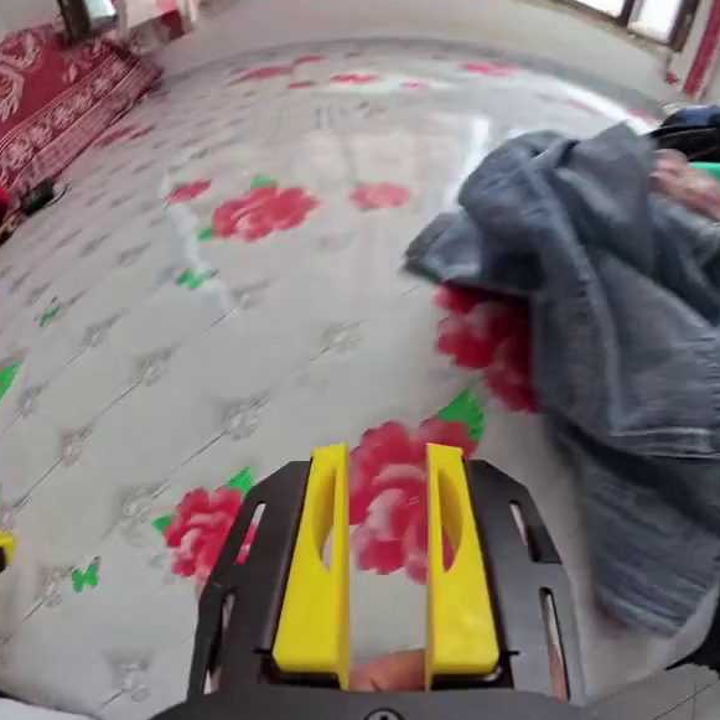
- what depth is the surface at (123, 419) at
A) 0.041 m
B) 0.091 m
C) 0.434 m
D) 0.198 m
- C
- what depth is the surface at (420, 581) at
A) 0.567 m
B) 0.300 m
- B
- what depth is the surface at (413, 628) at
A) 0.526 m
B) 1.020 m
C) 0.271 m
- C
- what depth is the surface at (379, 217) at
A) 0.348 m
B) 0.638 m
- B
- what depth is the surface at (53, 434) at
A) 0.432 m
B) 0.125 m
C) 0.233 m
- A
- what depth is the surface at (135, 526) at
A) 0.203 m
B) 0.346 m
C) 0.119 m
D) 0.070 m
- B
